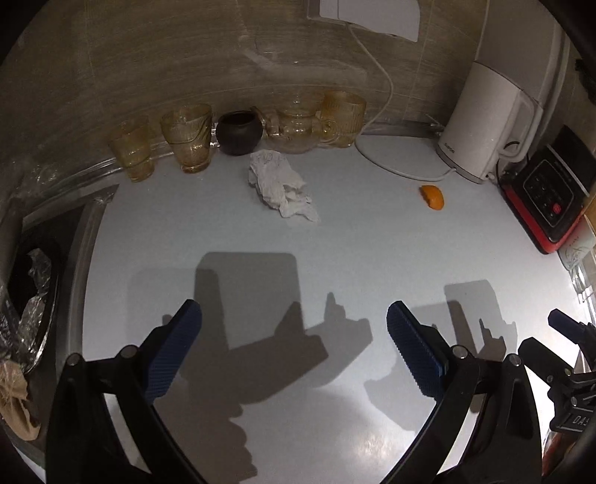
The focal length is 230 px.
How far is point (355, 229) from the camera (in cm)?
25.9
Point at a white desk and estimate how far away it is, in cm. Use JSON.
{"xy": [354, 252], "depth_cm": 23.9}
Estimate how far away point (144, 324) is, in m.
0.174
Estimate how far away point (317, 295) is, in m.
0.208
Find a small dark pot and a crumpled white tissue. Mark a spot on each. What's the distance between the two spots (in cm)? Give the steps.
Small dark pot: at (238, 133), depth ~ 29.6 cm
Crumpled white tissue: at (282, 189), depth ~ 24.0 cm
Gap in the image plane ~ 12.1 cm
Depth gap = 29.6 - 24.0 = 5.6 cm
Total distance = sqrt(gap in the image plane**2 + depth gap**2) = sqrt(12.1**2 + 5.6**2) = 13.3 cm
